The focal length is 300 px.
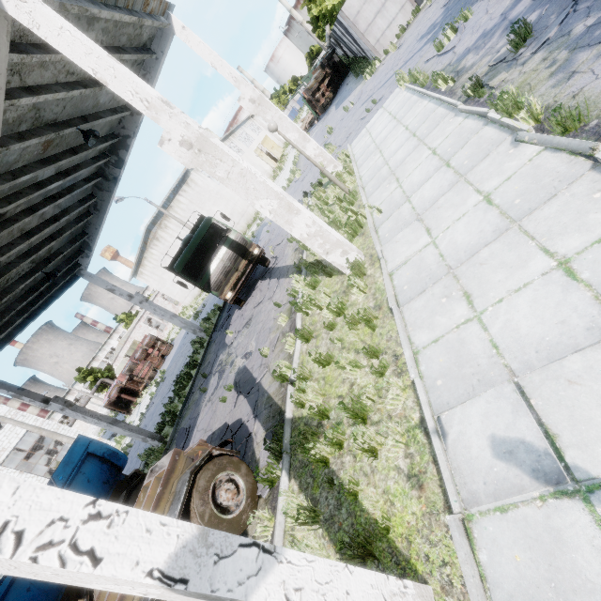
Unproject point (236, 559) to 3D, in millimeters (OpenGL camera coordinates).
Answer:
(-415, -1669, -1938)

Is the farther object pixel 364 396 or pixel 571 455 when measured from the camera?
pixel 364 396

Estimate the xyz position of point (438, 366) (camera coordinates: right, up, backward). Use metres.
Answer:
(1.80, -0.86, -3.92)

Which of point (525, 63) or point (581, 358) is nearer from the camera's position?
point (581, 358)

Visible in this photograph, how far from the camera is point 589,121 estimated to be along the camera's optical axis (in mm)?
3982

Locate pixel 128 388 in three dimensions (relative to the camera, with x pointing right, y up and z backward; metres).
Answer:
(-17.96, -9.15, -31.33)

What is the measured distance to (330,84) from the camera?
3244 cm

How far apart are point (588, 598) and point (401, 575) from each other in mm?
1544

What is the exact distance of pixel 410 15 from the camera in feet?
59.8

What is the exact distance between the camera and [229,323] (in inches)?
611

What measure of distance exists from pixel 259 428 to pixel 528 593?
5529 millimetres

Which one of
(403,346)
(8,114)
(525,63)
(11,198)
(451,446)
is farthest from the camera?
(11,198)

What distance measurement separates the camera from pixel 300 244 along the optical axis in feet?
38.7

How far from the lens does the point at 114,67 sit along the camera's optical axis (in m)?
5.08

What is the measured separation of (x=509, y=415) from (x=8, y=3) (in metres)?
8.85

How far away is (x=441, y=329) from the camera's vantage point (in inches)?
165

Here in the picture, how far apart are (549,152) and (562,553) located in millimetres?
4737

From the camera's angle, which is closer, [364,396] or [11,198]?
[364,396]

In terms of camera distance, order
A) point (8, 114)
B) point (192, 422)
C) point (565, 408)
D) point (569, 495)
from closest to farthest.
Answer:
point (569, 495), point (565, 408), point (8, 114), point (192, 422)

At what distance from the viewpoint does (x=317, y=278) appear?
8.52 metres

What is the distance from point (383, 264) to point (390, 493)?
3.96m

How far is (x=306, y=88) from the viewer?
2919 centimetres

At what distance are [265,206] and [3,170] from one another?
737cm
